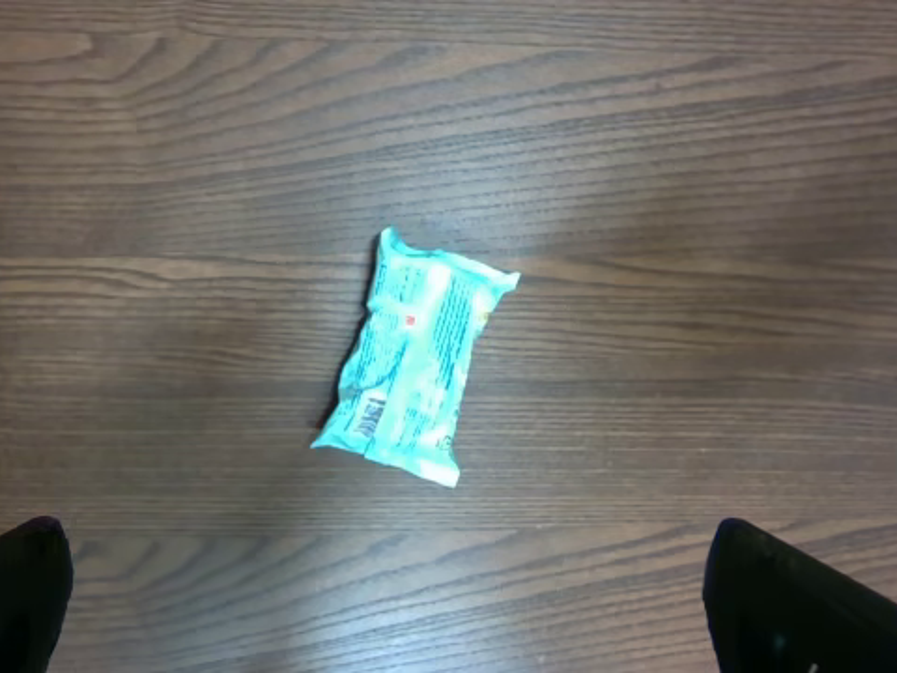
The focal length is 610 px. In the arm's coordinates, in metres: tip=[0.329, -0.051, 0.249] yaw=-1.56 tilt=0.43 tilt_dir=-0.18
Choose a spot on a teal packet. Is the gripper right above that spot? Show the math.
Teal packet: pixel (436, 292)
Spot straight below the gripper: (337, 385)
Error right in the picture ≈ 0.052 m
Error up in the picture ≈ 0.051 m
Picture right, in the arm's axes = (cos(yaw), sin(yaw)) = (cos(-1.56), sin(-1.56)) = (0.011, -1.000)
Picture up, in the arm's axes = (-sin(yaw), cos(yaw)) = (1.000, 0.011)
Move = error right × picture right + error up × picture up = 0.052 × (0.011, -1.000) + 0.051 × (1.000, 0.011) = (0.052, -0.051) m
Target = tip + move = (0.329, -0.051) + (0.052, -0.051) = (0.381, -0.102) m
Distance to move = √(0.052² + (-0.051)²) = 0.073 m
Lined up (within 0.02 m)? 0.073 ≥ 0.02, so no
